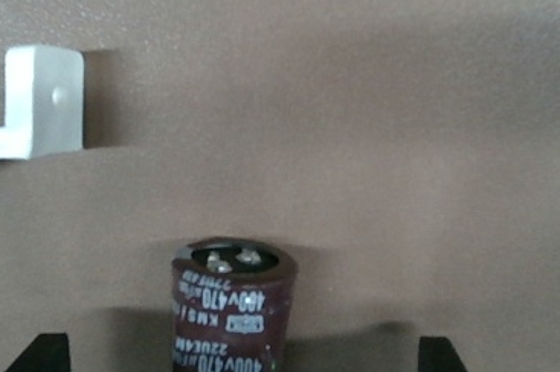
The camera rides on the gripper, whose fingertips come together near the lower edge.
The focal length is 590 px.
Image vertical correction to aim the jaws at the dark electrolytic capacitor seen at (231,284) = up
